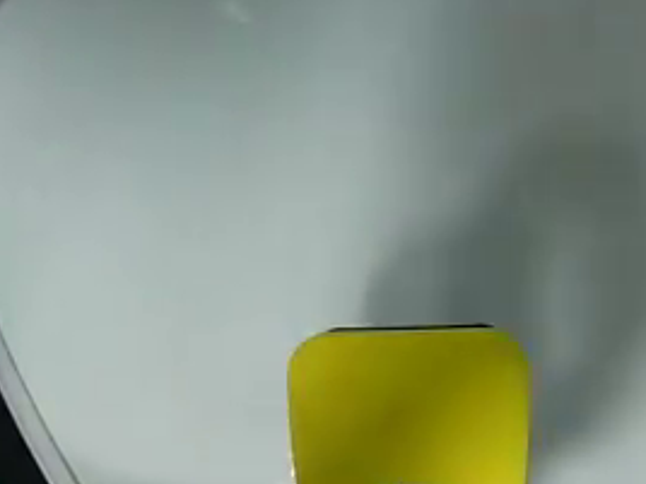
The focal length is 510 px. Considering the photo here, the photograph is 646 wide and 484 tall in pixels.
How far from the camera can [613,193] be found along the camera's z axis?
5.52 inches

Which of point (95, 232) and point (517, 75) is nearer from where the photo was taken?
point (517, 75)

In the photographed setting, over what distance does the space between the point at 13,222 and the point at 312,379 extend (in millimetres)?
182

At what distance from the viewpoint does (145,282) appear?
17.6 cm

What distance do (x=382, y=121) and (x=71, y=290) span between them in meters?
0.133

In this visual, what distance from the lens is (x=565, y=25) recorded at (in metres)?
0.150

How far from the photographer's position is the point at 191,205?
6.89 inches

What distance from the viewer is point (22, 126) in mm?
206

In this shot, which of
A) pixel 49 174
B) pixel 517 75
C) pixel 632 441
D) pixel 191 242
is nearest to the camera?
pixel 632 441

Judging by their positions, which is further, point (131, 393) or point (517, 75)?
point (131, 393)

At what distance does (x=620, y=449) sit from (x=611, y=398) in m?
0.018

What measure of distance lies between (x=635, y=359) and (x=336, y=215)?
10.5cm

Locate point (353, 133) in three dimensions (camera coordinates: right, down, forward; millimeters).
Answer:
(9, -35, 163)

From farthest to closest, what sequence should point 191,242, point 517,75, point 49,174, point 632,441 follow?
point 49,174
point 191,242
point 517,75
point 632,441

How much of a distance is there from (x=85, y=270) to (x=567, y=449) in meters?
0.184

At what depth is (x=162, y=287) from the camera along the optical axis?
174 millimetres

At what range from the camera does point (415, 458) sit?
0.083 m

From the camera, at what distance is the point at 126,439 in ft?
0.567

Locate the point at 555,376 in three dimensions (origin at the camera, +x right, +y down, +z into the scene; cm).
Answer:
(7.0, 4.0, 13.8)

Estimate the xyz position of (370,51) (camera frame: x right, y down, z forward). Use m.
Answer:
(0.014, -0.066, 0.166)

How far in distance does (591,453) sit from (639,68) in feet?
0.430

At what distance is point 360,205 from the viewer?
15.9cm

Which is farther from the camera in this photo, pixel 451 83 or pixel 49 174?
pixel 49 174
